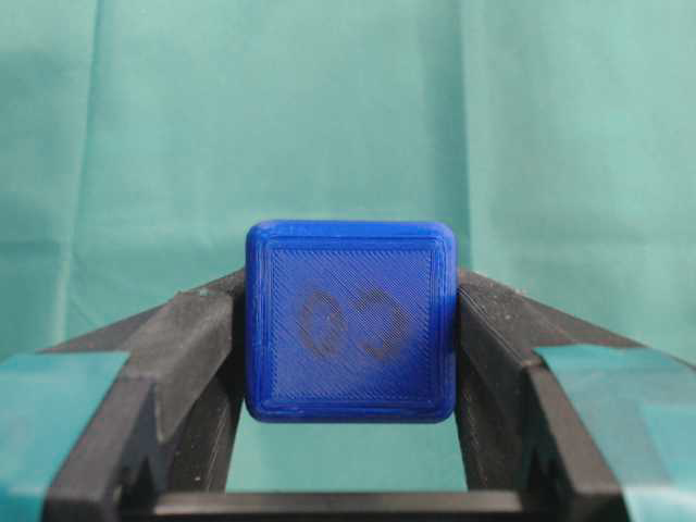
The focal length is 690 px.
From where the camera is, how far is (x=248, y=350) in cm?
14.0

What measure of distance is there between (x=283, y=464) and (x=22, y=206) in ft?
0.744

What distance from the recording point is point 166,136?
1.452ft

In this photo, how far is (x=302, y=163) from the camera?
1.452 feet

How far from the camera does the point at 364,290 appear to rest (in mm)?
139

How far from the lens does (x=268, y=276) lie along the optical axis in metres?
0.139

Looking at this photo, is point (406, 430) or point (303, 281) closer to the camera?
point (303, 281)

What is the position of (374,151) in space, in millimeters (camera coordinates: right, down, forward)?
(25, -67, 444)

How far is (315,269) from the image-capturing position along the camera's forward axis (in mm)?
139

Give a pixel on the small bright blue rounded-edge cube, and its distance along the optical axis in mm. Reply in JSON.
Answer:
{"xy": [350, 321], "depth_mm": 139}

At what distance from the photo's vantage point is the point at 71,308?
41.6cm

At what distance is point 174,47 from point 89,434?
0.406 metres

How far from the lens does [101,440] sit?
0.088 m

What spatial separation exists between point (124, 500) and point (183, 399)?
0.025 m

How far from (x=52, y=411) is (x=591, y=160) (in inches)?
16.24

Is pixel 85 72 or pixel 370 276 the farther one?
pixel 85 72

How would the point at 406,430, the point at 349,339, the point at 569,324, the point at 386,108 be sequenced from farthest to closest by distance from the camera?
the point at 386,108 > the point at 406,430 > the point at 349,339 > the point at 569,324

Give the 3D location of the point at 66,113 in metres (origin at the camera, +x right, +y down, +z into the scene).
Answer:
(-0.173, -0.092, 0.443)
